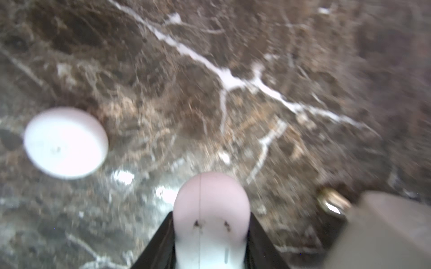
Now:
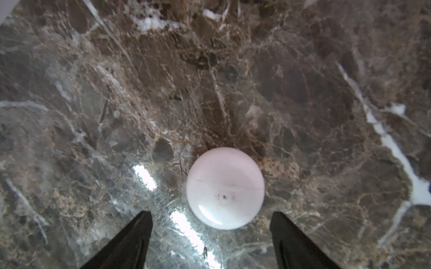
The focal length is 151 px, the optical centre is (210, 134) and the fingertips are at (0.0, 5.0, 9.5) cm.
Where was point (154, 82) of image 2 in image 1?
out of view
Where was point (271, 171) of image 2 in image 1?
[111, 113]
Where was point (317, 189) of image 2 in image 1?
[155, 111]
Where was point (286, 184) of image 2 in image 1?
[130, 118]
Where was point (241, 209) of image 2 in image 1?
[79, 152]
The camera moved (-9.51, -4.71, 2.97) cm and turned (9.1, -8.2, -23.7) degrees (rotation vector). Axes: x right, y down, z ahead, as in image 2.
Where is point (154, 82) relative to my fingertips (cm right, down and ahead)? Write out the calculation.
In image 1: out of view, so can't triangulate
Estimated depth ~ 10.2 cm
Right of the camera ~ -3.8 cm
Down from the camera ~ -3.3 cm
Offset = (right, down, depth) - fingertips = (-3.8, -3.3, 10.2) - (0.0, 5.0, 9.5) = (-3.8, -8.3, 0.7) cm
Is that point where the fingertips would close? no
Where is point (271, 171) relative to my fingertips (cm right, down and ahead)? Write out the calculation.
In image 1: (111, 113)
Lens distortion: small
Without the rotation = (111, 113) rotated by (-9.1, 8.2, 23.7) degrees = (151, 107)
Shift in x = 151 - 271 = -120 px
Pixels from centre = 151 - 210 = -59 px
Depth = (focal length * move right - pixels from centre * move ahead) / shift = (151 * (-9.51) - (-59) * 2.97) / (-120) = (-1436.01 - (-175.23)) / (-120) = -1260.78 / (-120) = 10.5 cm
Right of the camera ~ 4.2 cm
Down from the camera ~ 2.4 cm
Offset = (right, down, depth) - fingertips = (4.2, 2.4, 10.5) - (0.0, 5.0, 9.5) = (4.2, -2.6, 1.0) cm
Is that point where the fingertips would close? no
